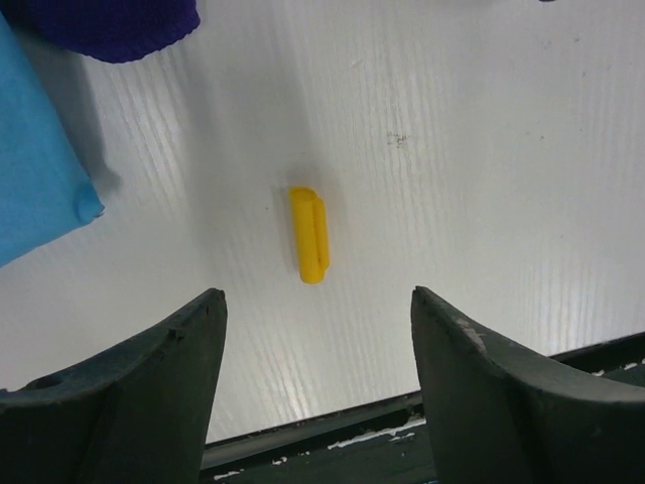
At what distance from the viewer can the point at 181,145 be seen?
167mm

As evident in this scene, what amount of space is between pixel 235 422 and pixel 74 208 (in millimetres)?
146

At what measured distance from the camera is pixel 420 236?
19.8 centimetres

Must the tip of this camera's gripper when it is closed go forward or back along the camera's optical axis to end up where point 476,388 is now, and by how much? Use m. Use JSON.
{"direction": "back", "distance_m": 0.064}

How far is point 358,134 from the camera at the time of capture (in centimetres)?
17.3

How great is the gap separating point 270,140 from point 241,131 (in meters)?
0.012

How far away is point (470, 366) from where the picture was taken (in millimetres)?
88

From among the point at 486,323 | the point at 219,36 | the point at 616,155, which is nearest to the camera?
the point at 219,36

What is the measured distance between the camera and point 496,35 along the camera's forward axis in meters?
0.163

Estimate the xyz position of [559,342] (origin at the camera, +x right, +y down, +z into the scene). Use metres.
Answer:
(0.132, 0.056, 0.240)

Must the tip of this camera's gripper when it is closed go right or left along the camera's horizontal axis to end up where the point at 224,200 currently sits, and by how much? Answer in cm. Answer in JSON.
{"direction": "left", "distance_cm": 3.8}

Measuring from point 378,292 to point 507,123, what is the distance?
0.093m

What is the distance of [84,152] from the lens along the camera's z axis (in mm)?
163

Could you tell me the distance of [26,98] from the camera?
0.421 feet

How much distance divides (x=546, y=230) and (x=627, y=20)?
0.293ft

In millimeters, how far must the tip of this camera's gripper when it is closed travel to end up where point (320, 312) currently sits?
63

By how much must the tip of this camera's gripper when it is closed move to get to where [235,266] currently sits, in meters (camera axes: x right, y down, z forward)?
(-0.037, -0.008, 0.044)

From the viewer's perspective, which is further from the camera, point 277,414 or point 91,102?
point 277,414

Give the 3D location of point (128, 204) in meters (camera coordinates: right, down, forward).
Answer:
(-0.078, -0.015, 0.174)

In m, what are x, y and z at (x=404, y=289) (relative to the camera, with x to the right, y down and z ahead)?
(0.040, 0.023, 0.210)

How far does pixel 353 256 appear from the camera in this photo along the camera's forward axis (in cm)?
19.8

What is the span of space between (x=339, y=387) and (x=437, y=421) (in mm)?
128

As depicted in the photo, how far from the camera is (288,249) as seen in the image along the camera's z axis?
19.2cm

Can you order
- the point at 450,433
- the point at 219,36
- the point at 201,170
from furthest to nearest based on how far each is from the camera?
the point at 201,170
the point at 219,36
the point at 450,433

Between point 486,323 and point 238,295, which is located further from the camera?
point 486,323

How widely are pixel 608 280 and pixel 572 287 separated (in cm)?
2.0

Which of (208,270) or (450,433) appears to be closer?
(450,433)
